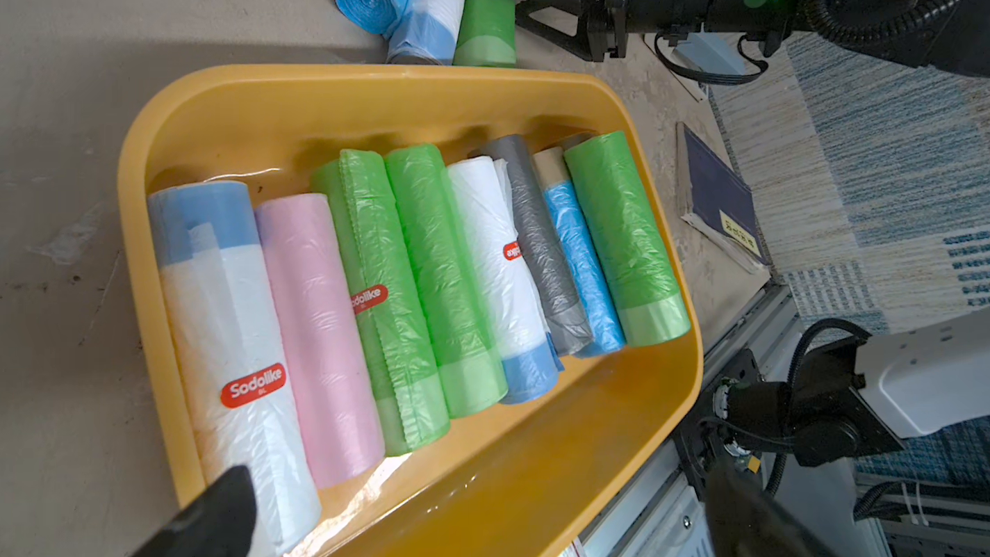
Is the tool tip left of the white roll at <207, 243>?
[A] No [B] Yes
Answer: A
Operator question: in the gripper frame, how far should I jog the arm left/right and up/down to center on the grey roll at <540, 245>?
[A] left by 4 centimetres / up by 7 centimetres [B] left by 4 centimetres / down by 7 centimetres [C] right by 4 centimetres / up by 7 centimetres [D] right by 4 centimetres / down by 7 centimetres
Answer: D
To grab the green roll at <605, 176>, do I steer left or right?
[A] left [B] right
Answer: B
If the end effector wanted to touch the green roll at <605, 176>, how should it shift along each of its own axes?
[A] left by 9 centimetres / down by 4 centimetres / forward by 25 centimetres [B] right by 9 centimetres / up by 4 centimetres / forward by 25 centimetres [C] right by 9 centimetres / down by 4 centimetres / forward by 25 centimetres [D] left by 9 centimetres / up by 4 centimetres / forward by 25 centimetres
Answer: C
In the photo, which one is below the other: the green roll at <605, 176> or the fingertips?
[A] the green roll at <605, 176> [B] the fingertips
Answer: B
